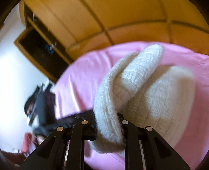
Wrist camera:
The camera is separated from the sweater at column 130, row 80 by 126 millimetres.
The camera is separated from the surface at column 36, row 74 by 1794 millimetres.
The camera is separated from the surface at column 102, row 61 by 442 millimetres.
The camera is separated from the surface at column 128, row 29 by 346 millimetres.
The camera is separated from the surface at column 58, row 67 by 2186 millimetres.
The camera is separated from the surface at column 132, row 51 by 345 millimetres.
